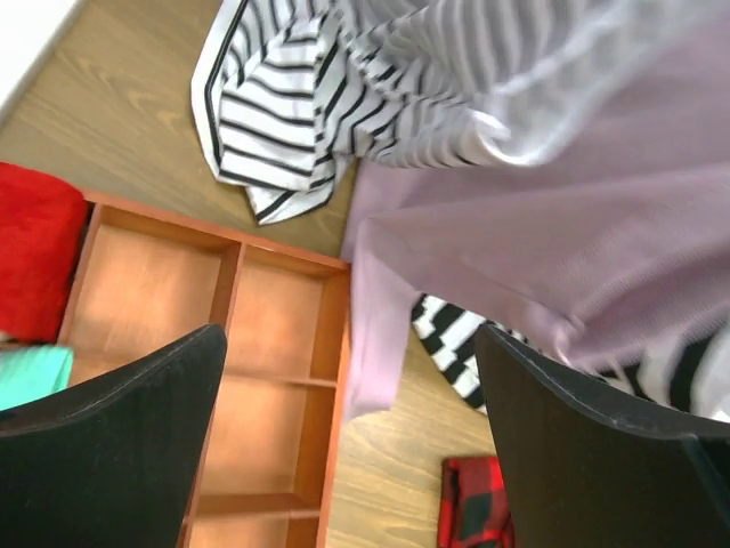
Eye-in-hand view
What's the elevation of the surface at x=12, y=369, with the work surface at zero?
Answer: 7.0 centimeters
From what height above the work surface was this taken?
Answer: 32.8 centimeters
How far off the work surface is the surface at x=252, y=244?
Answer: 4.7 centimeters
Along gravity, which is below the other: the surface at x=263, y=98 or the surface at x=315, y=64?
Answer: the surface at x=263, y=98
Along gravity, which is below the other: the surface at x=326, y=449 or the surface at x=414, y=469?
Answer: the surface at x=414, y=469
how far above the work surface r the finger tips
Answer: 19.8 centimeters
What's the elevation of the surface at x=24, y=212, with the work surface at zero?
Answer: 6.7 centimeters
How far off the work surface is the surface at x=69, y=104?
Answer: 0.0 centimeters
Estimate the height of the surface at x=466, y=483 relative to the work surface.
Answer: 2.2 centimeters
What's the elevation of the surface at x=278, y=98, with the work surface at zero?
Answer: 3.9 centimeters
